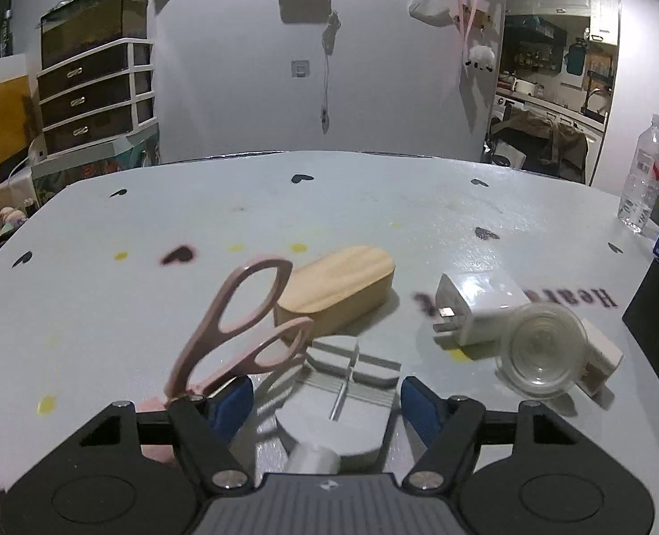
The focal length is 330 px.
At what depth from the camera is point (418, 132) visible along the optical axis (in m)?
1.040

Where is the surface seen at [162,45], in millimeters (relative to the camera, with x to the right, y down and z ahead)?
(-515, -720, 778)

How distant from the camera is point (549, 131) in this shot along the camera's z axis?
940 mm

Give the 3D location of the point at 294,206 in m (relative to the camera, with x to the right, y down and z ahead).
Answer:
(-0.036, -0.063, 0.337)

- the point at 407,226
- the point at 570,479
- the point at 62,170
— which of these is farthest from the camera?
the point at 62,170

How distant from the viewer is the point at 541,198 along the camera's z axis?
435mm

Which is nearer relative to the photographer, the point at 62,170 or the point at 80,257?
the point at 80,257

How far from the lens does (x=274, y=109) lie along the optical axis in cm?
96.7

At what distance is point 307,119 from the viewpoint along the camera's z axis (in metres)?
0.996

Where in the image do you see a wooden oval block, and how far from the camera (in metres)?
[337, 288], 0.192 metres

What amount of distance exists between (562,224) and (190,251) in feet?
1.439

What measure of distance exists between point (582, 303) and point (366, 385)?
0.746 ft

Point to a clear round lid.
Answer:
(543, 349)

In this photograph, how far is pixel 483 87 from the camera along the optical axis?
3.097 ft

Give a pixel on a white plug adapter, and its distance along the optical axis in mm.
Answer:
(479, 307), 178 mm

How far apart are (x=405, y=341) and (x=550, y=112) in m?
2.507

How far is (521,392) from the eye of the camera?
16.1cm

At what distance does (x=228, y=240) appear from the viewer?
0.917ft

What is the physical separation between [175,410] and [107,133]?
3.102 feet

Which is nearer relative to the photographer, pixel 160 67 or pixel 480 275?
pixel 480 275
